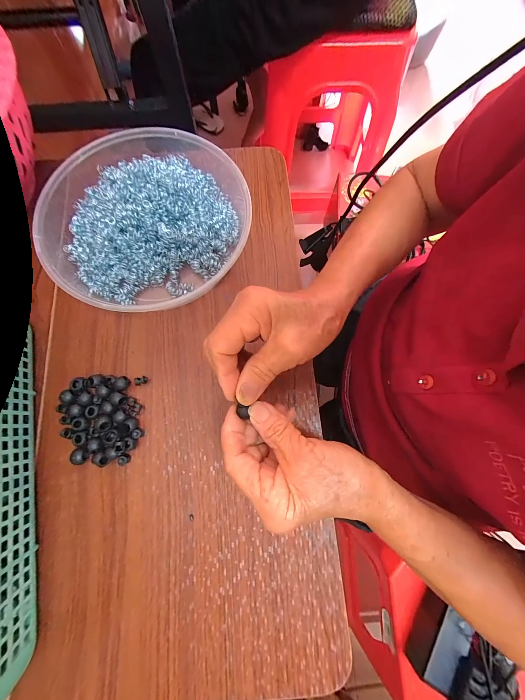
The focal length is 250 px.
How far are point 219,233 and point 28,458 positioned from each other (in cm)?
29.6

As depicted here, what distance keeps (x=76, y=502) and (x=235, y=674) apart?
0.661 feet

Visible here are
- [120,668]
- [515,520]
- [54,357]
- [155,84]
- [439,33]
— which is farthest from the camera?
[439,33]

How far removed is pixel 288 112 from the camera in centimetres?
71.5

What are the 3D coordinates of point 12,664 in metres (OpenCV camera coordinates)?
(-0.186, 0.235, 0.189)

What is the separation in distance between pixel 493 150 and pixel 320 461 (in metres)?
0.242

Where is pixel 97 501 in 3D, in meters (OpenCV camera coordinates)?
(-0.160, 0.148, 0.247)

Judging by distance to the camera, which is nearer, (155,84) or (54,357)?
(54,357)

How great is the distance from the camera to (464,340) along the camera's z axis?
0.644 feet

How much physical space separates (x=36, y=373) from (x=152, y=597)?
0.812 ft

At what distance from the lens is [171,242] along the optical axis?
28.2 cm

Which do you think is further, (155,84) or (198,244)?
(155,84)

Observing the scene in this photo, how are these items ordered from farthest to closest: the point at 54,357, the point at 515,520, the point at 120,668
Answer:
the point at 54,357 → the point at 120,668 → the point at 515,520

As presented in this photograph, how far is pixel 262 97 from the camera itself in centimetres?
71.9

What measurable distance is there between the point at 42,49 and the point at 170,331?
51.8 centimetres

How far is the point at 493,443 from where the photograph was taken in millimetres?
175

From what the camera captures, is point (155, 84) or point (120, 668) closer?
point (120, 668)

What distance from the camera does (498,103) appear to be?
0.179 meters

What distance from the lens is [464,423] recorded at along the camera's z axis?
0.629ft

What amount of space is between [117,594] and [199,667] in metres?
0.092

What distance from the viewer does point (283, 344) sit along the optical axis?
0.552ft

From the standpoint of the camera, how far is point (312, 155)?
1065 millimetres

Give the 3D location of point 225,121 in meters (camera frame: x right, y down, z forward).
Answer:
(-0.170, -1.058, 1.177)
